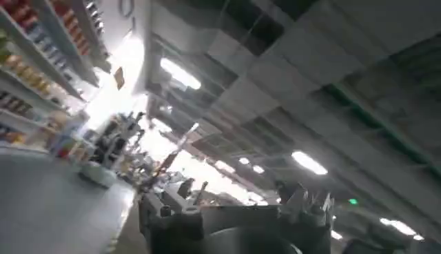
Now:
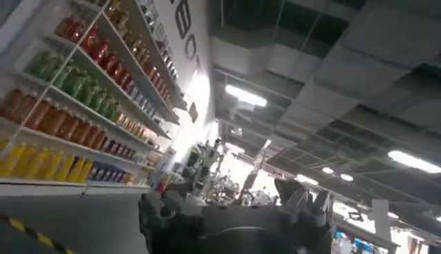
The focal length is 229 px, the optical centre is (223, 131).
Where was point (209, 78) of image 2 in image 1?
[145, 45]
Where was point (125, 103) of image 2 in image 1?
[19, 43]
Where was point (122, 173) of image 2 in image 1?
[6, 130]
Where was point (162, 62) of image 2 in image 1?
[83, 7]
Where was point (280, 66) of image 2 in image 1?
[218, 53]
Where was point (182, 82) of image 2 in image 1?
[110, 40]
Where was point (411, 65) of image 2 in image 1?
[323, 82]
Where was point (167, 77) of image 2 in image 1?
[88, 28]
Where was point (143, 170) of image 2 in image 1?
[43, 132]
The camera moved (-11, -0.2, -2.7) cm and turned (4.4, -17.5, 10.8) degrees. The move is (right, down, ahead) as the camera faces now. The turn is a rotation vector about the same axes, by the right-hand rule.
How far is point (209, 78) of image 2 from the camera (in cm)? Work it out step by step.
Same point in image 1: (145, 45)
Lens distortion: small
Corrected for the turn = (145, 45) rotated by (-4.4, 17.5, -10.8) degrees = (207, 77)
Shift in x = 207 - 209 = -2 px, too small to triangulate
Estimated depth: about 736.8 cm
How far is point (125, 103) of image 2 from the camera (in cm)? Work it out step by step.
Same point in image 1: (19, 43)
Lens distortion: small
Corrected for the turn = (19, 43) rotated by (-4.4, 17.5, -10.8) degrees = (114, 103)
Shift in x = 114 - 125 = -11 px
Pixels from centre = 114 - 223 = -109 px
Depth = (focal length * move right - pixels from centre * move ahead) / shift = (229 * (-11) - (-109) * (-2.7)) / (-11) = (-2519 - 294.3) / (-11) = -2813.3 / (-11) = 255.8 cm
